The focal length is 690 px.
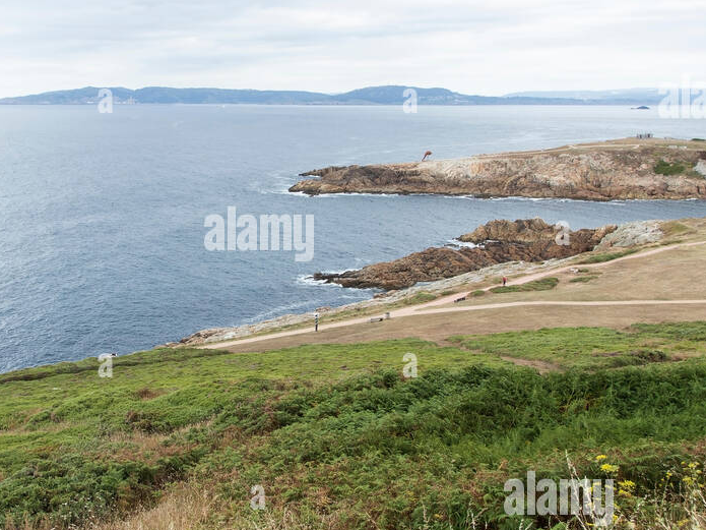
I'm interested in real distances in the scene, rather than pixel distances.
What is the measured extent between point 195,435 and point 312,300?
146ft

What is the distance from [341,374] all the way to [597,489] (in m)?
15.3

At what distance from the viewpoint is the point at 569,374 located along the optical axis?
1844 centimetres

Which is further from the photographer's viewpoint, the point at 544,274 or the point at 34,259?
the point at 34,259

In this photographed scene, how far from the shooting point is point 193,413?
20270 millimetres

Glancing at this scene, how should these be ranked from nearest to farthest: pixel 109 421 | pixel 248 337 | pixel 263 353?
pixel 109 421 → pixel 263 353 → pixel 248 337

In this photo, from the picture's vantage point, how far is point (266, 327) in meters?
47.8

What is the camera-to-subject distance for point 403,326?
3958 cm

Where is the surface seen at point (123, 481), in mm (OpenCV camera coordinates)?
(-4849, 4585, 14028)

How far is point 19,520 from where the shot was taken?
12.2 m

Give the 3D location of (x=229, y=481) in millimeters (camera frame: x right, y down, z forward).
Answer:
(-2506, 4364, 13633)

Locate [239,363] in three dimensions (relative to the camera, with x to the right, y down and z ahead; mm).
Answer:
(-5494, 4749, 32665)

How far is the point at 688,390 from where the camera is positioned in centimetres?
1744

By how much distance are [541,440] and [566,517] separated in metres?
3.90

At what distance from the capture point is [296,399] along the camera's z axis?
18593mm

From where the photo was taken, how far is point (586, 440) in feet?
46.4

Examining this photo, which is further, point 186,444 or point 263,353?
point 263,353

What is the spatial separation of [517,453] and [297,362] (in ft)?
57.5

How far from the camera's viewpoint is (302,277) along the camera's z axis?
69737 millimetres

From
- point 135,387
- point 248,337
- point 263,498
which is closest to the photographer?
point 263,498

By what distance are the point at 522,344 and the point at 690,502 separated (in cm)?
2105

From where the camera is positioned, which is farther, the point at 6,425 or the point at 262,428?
the point at 6,425

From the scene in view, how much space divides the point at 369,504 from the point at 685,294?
121 feet
